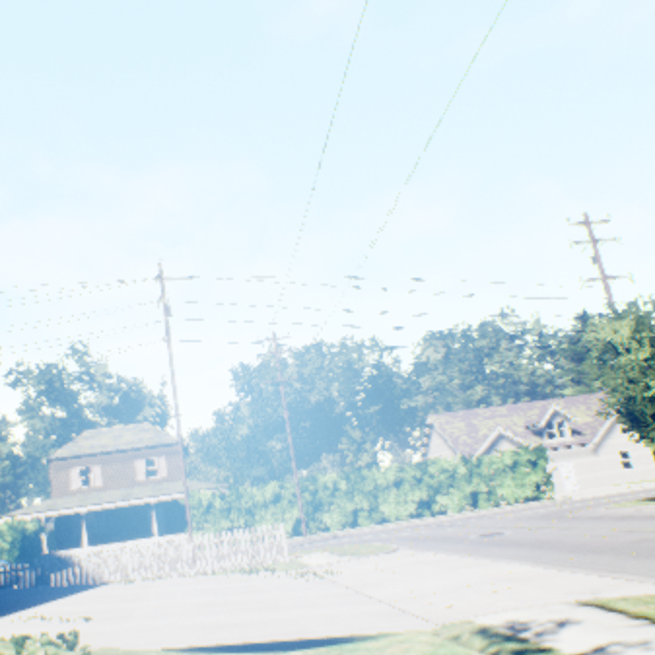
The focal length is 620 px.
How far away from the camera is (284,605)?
10.2 metres

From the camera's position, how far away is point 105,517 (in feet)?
146

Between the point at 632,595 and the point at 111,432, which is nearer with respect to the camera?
the point at 632,595

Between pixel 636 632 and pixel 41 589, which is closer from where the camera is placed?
pixel 636 632

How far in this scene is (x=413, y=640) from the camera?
7.36m

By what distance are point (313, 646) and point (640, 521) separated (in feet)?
45.7

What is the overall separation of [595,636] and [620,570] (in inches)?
186

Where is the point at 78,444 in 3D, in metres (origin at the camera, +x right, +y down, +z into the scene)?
(-19.97, 9.52, 46.62)

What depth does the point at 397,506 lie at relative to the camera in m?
37.2

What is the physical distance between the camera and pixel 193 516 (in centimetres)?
3563

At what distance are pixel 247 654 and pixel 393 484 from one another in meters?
31.3

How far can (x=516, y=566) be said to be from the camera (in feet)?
40.0

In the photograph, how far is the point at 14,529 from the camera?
32854 mm

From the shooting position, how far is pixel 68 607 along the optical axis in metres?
10.8

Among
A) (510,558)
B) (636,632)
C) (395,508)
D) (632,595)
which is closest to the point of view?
(636,632)

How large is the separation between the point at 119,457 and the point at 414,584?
39.3 m

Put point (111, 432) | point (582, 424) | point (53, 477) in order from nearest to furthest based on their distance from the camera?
1. point (53, 477)
2. point (111, 432)
3. point (582, 424)

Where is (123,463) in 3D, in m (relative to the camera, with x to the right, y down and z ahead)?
(-16.08, 10.84, 46.01)

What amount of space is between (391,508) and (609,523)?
63.4ft

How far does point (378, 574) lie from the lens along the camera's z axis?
44.8 ft

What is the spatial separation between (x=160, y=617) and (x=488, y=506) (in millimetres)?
32266

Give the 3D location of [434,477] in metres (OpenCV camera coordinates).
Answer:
(6.17, 9.39, 38.60)

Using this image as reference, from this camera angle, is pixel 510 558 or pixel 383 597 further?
pixel 510 558
